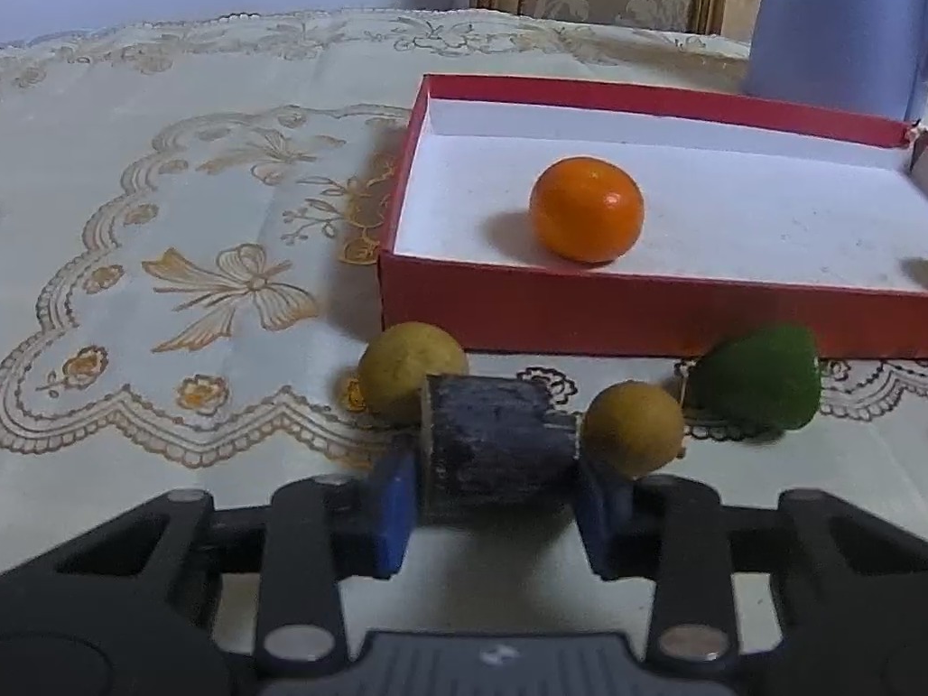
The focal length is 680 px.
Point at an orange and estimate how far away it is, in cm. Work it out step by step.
Pixel: (585, 207)
Endpoints: (531, 191), (641, 228)
Apparent size = √((641 − 531)² + (228 − 191)²) = 116 px
Real size ≈ 4.4 cm
Distance = focal length × real size ÷ apparent size = 680 × 4.4 ÷ 116 = 25.8 cm
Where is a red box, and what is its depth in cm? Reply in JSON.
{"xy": [780, 211], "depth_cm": 31.3}
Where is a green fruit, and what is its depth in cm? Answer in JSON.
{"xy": [760, 378], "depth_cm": 18.0}
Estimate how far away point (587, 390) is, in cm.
20.2
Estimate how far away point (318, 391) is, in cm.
19.1
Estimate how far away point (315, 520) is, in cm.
8.7
